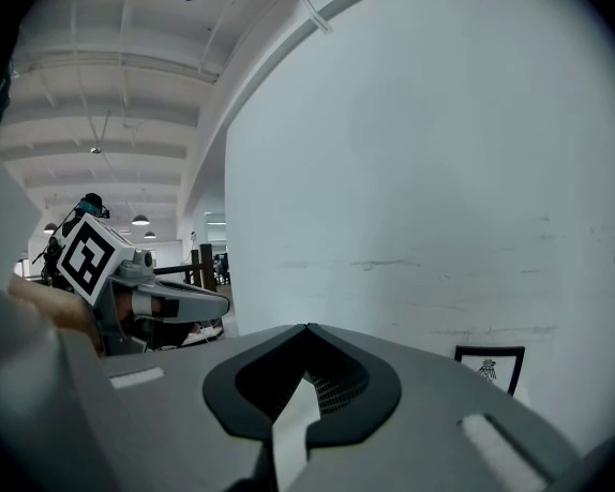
Which object lies further away from the lens, the surface at (239, 226) or the surface at (267, 311)? the surface at (239, 226)
Checking: how far is the surface at (265, 203) from my camera right now? ~0.652 m
What's the distance from my viewpoint to the surface at (432, 154)? ~0.246 m
